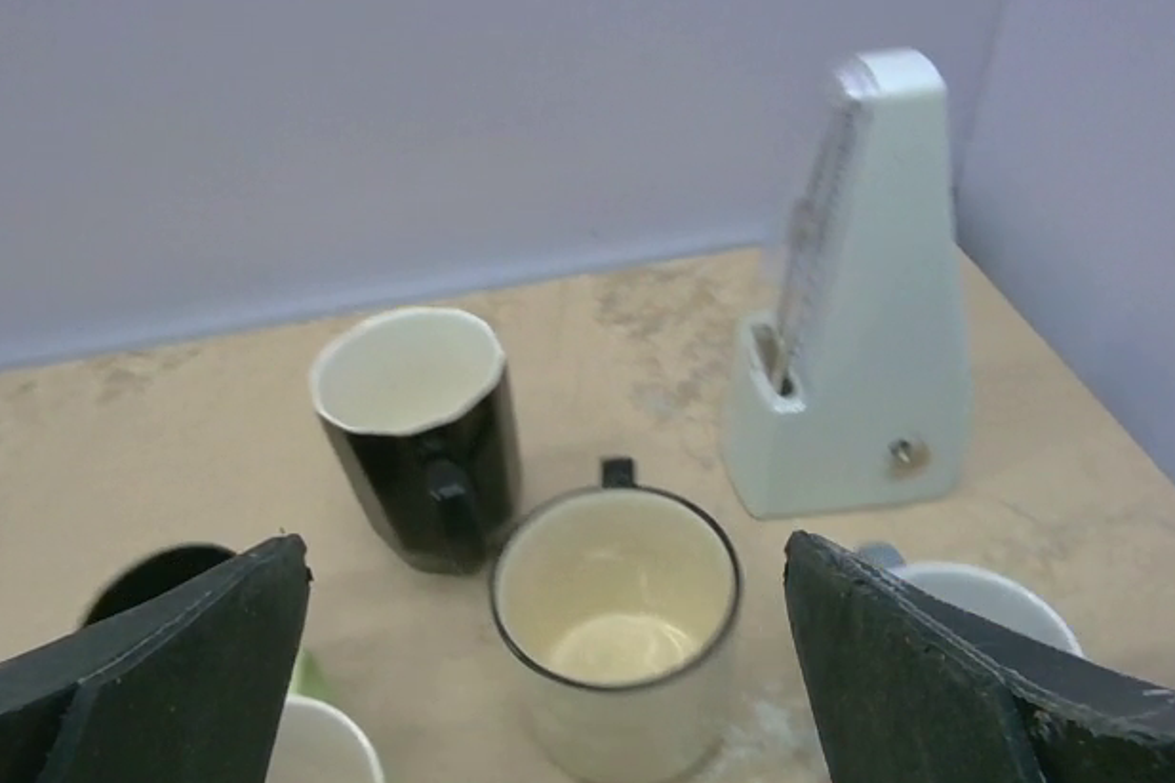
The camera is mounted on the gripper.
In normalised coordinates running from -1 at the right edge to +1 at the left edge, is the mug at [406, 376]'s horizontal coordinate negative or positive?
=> Positive.
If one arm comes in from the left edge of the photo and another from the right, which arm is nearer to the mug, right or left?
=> Left.
